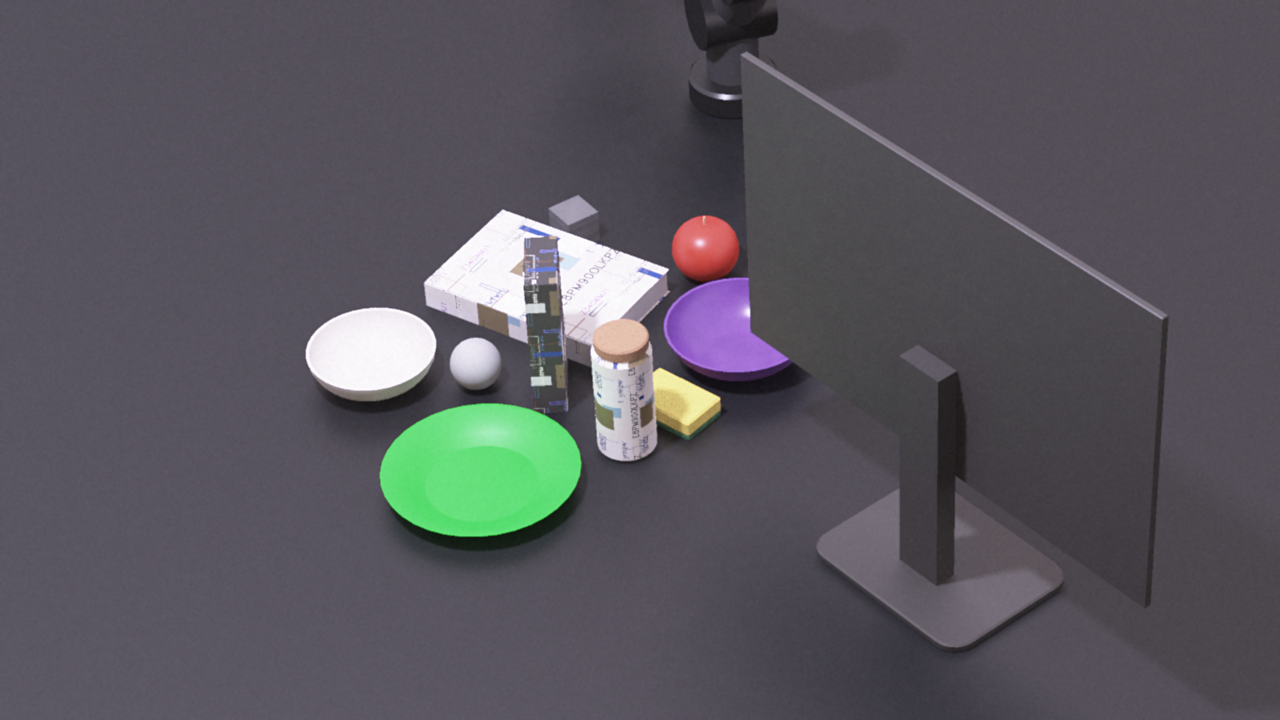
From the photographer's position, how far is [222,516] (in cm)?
366.4

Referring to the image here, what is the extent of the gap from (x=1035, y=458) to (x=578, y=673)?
512 millimetres

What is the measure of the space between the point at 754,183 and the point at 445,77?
87.5 cm

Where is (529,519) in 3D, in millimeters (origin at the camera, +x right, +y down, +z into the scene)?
(-115, 167, 3607)

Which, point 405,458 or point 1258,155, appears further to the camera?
point 1258,155

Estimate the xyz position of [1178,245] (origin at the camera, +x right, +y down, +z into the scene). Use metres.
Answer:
(0.615, -0.131, 3.947)

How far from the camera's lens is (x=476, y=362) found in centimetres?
376.9

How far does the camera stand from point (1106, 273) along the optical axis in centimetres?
391.3

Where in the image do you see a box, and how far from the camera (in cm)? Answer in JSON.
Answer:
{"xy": [545, 324], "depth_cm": 369.0}

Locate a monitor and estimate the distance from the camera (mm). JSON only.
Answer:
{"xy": [953, 368], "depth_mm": 3361}

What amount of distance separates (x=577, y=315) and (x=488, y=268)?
0.138 m

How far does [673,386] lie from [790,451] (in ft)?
0.502

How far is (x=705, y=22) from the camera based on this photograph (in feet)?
13.431

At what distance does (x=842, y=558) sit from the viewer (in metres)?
3.553

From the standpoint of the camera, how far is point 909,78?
4229 mm

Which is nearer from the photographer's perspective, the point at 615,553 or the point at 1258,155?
the point at 615,553

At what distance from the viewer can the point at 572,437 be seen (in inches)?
147.11

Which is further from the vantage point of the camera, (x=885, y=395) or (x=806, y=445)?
(x=806, y=445)

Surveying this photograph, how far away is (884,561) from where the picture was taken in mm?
3546
